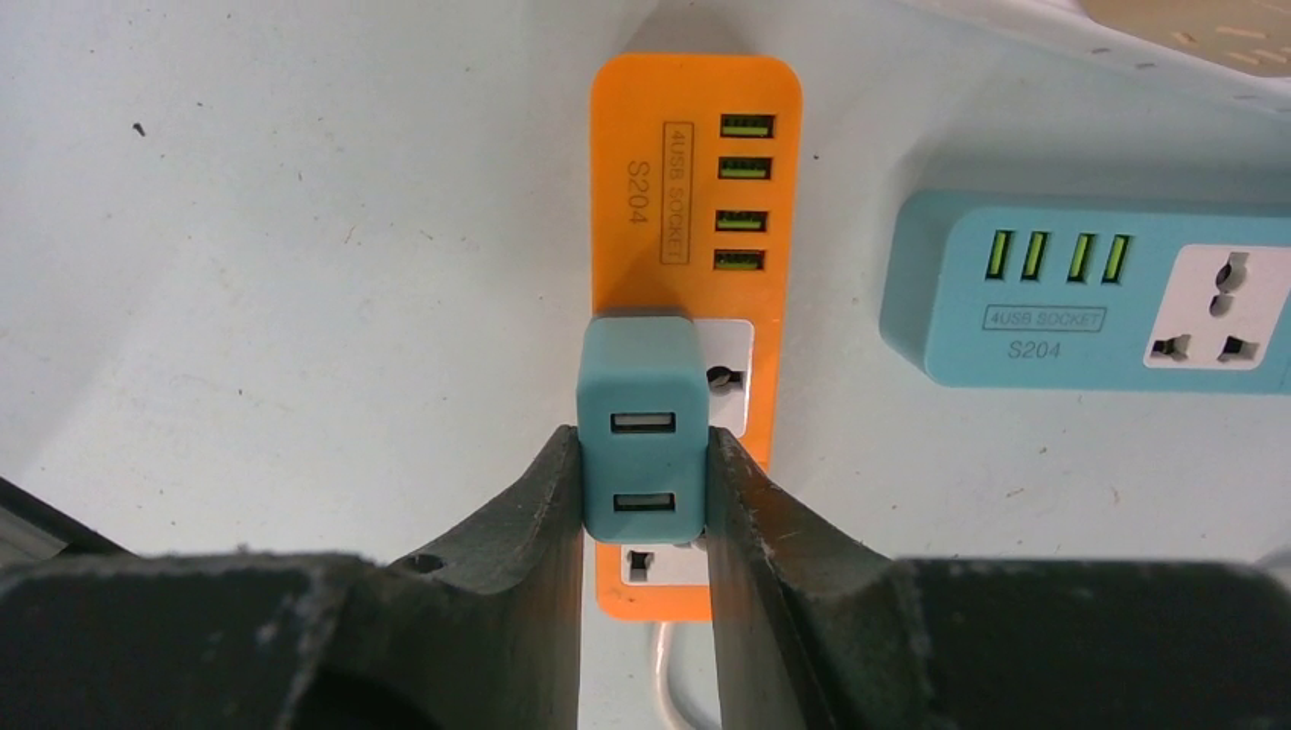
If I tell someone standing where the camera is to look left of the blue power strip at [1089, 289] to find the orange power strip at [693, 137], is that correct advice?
Yes.
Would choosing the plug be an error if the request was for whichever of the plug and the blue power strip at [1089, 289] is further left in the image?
No.
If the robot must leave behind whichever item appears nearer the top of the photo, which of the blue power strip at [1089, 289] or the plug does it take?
The plug.
